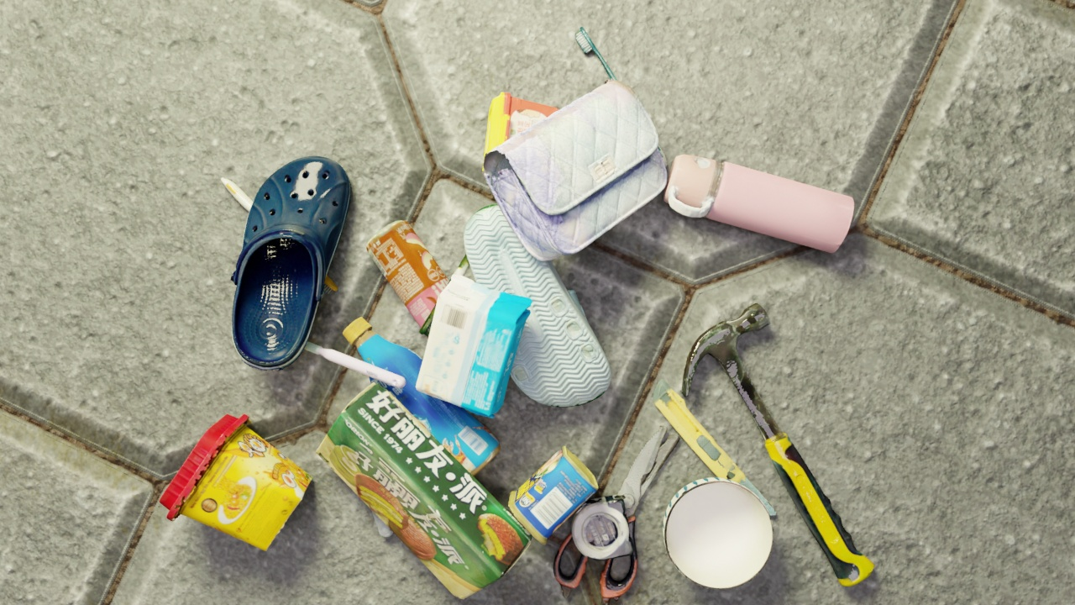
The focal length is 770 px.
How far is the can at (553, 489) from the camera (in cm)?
84.2
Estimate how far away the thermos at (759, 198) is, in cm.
84.9
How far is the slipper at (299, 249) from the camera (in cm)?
84.6
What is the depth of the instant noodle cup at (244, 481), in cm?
85.7
